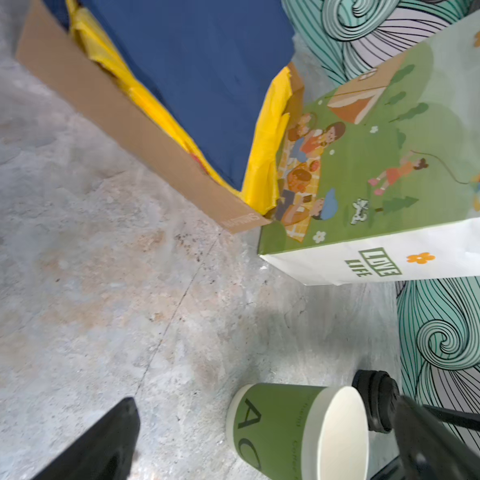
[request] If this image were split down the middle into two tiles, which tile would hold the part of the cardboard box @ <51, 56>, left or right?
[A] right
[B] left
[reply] [B] left
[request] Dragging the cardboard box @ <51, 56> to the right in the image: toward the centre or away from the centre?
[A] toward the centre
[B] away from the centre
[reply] [A] toward the centre
